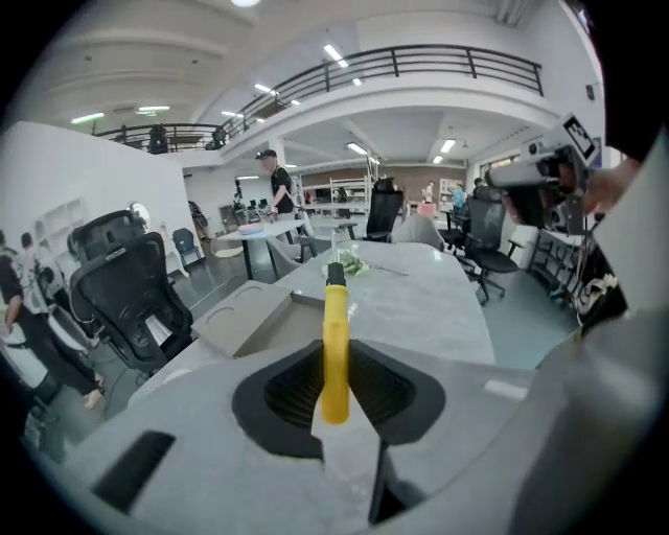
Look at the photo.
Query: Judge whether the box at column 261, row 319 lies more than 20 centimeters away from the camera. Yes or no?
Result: Yes.
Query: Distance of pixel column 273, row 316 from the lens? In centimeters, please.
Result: About 36.7 centimeters.
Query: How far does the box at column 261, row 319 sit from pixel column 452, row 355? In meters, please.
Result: About 0.426 meters.
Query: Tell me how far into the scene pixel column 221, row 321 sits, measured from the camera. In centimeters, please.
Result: About 32.5 centimeters.
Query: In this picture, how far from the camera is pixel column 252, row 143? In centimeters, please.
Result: About 308.4 centimeters.
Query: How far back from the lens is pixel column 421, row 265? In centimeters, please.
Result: About 61.9 centimeters.
